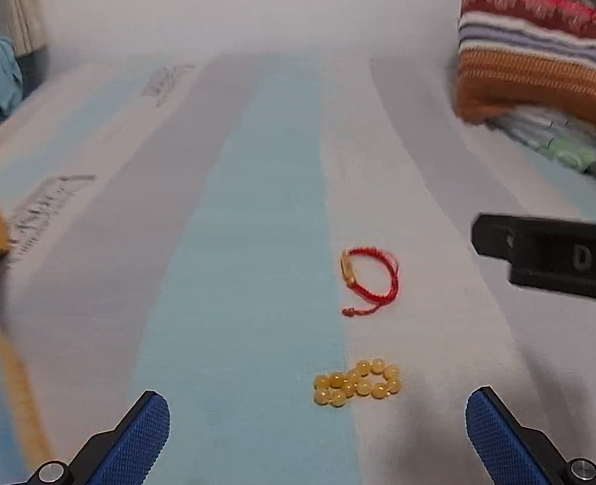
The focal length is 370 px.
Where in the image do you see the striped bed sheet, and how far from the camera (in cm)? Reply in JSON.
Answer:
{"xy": [247, 273], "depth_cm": 31.8}

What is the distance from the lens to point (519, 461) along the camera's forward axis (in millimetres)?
65

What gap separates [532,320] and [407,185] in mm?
256

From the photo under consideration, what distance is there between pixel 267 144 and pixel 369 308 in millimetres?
359

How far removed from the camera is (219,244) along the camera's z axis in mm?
352

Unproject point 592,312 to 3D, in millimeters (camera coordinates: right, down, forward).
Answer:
(308, 62, 293)

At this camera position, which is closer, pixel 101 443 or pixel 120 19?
pixel 101 443

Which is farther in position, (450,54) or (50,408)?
(450,54)

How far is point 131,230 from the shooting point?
370mm

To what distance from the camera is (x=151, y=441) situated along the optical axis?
9.0 centimetres

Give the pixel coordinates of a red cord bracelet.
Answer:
(369, 279)

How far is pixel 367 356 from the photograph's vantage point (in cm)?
24.8

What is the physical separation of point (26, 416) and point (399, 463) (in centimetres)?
24.2

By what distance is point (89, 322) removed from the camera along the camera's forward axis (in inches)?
10.32

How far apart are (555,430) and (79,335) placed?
37.3 centimetres

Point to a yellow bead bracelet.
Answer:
(359, 382)

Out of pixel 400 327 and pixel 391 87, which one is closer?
pixel 400 327

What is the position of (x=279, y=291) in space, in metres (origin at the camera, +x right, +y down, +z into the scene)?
(-0.015, 0.040, 0.299)

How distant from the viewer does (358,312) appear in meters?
0.279

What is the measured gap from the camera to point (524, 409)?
0.211 m
